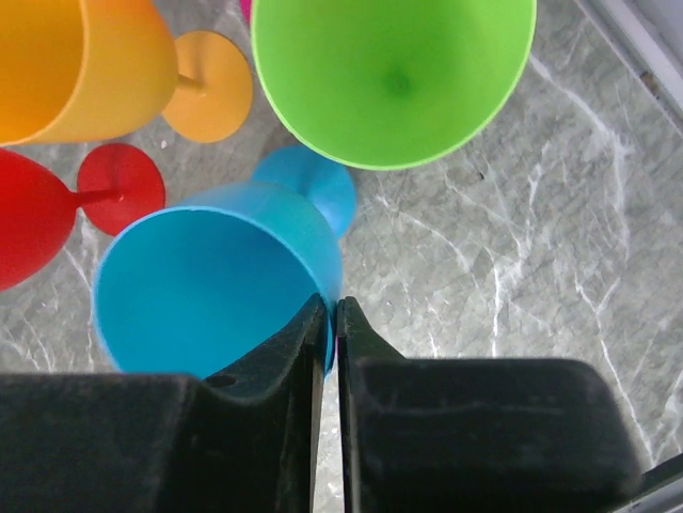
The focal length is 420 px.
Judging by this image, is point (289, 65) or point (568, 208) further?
point (568, 208)

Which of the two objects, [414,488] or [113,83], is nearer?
[414,488]

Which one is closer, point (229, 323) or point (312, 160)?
point (229, 323)

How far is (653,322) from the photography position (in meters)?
0.29

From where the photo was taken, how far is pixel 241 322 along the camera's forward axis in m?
0.19

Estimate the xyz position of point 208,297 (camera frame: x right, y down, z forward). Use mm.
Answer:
(-63, 20, 187)

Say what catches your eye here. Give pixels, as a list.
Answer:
- glass [203, 278]

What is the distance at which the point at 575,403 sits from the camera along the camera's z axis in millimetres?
32

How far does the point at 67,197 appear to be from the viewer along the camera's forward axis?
241 mm

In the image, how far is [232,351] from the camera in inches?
7.10

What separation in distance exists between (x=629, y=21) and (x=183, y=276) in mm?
299

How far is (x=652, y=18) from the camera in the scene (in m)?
0.26

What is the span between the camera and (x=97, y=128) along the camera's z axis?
173mm

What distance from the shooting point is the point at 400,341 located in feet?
1.06

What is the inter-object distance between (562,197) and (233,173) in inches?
9.19

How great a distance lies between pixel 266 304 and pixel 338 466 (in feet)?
0.74

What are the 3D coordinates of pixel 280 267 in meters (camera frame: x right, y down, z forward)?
(-0.035, 0.007, 0.214)
